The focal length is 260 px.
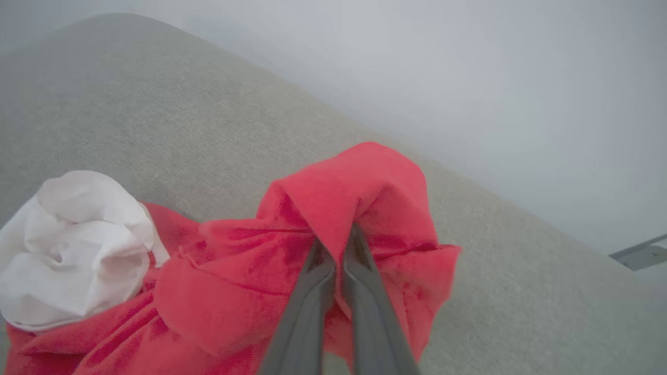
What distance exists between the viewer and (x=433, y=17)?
1.019 ft

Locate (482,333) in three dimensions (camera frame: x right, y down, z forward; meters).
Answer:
(0.118, 0.117, 0.200)

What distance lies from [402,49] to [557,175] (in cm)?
28.8

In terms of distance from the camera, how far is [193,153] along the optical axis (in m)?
0.267

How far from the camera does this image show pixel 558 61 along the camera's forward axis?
0.275 meters

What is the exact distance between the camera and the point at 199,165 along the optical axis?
0.847 feet

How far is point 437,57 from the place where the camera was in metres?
0.342

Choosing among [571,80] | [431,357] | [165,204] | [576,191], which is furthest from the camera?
[576,191]

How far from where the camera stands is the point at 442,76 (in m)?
0.356

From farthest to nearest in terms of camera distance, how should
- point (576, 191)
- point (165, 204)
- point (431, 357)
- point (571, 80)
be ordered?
point (576, 191) > point (571, 80) > point (165, 204) > point (431, 357)

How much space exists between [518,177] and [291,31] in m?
0.443

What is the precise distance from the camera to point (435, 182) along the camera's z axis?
0.284 m

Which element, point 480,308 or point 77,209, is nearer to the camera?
point 77,209

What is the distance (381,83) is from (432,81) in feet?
0.265

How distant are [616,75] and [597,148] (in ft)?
0.314

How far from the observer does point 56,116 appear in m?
0.280

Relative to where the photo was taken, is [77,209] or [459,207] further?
[459,207]

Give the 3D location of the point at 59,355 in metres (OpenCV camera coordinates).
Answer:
(-0.161, 0.099, 0.139)

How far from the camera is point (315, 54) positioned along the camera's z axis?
1.455 ft

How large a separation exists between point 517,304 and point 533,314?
1.6 centimetres

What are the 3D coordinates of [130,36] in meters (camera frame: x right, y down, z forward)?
(-0.315, -0.234, 0.385)

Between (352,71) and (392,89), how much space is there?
0.074 meters

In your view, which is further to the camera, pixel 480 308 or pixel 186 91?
pixel 186 91
